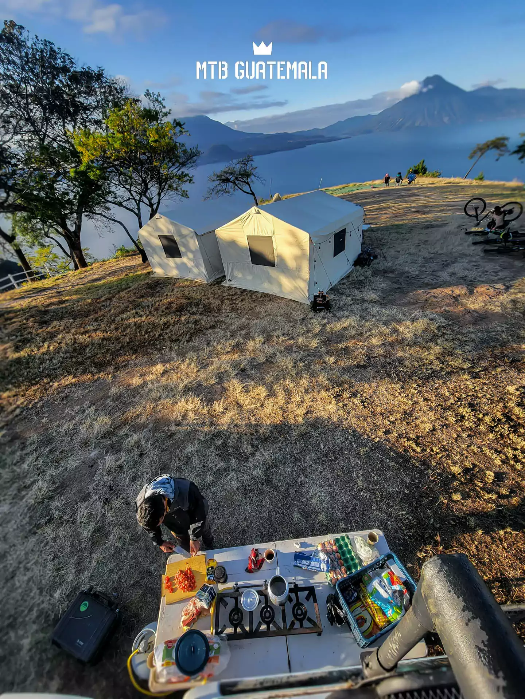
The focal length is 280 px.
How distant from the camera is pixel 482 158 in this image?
13.9 m

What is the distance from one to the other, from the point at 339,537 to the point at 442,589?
238 cm

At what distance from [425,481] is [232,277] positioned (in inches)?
350

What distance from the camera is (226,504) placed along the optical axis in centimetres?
396

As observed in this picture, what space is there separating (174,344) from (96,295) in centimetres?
643

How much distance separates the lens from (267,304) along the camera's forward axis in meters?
9.38

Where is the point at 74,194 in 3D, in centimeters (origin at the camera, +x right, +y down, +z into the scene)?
(-924, -762, 1366)

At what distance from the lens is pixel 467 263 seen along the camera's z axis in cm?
1045

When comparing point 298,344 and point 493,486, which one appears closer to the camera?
point 493,486

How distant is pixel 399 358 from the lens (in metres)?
6.41

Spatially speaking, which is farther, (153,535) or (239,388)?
(239,388)

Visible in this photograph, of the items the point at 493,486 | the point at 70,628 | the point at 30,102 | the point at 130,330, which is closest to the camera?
the point at 70,628

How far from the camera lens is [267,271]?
9.54 meters

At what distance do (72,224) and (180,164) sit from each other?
7.26 m

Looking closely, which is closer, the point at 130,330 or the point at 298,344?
the point at 298,344

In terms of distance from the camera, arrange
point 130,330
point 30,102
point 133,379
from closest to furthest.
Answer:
1. point 133,379
2. point 130,330
3. point 30,102

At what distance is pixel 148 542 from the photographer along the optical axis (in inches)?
143

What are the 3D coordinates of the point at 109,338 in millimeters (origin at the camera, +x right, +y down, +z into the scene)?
(-4661, -328, 8477)

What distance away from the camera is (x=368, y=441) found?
4.64m

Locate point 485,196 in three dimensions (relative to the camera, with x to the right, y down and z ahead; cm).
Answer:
(1415, -975, 1769)

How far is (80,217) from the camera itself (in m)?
15.5

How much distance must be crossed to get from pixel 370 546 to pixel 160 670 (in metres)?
2.01

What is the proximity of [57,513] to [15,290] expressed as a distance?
3.25 meters
